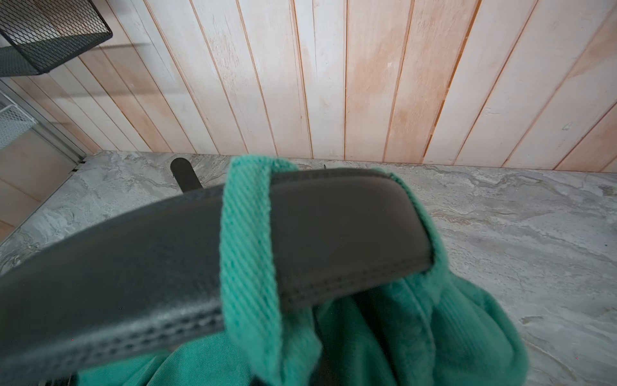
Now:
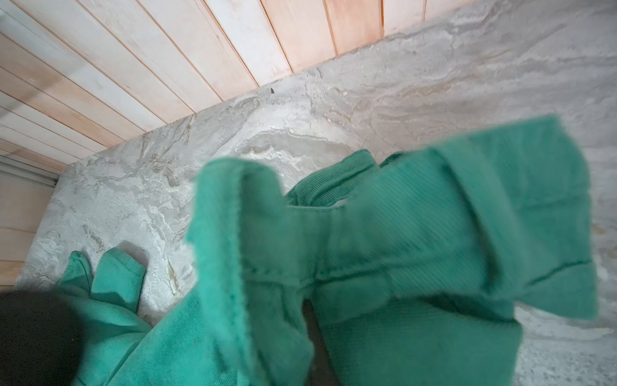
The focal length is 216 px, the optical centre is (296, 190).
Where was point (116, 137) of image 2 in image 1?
[167, 147]
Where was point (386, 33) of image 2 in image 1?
[424, 162]
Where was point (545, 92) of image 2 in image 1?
[537, 255]
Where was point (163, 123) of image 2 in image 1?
[217, 152]
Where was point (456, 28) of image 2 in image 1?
[477, 181]
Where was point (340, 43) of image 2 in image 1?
[389, 155]
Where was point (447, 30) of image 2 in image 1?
[470, 180]
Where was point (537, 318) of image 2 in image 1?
out of view
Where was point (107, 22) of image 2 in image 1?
[223, 76]
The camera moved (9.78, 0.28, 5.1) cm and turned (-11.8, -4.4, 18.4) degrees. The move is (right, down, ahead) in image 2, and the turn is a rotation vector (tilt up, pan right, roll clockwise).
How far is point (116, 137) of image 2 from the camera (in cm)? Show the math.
In image 1: (167, 147)
Lens distortion: small
With the camera's turn undone = (167, 147) rotated by (11.8, 4.4, -18.4) degrees = (170, 144)
Parallax in x = 170 − 116 = 54 px
Pixels from centre = 170 − 296 = -126 px
Depth = (focal length × move right − pixels from centre × move ahead) ÷ parallax = (216 × 9.78 − (-126) × 5.1) ÷ 54 = (2112.48 − (-642.6)) ÷ 54 = 2755.08 ÷ 54 = 51.0 cm
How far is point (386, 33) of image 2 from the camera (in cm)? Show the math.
In image 1: (424, 162)
Lens distortion: small, but non-square pixels can throw off triangulation
Depth by eye ≈ 28.9 cm
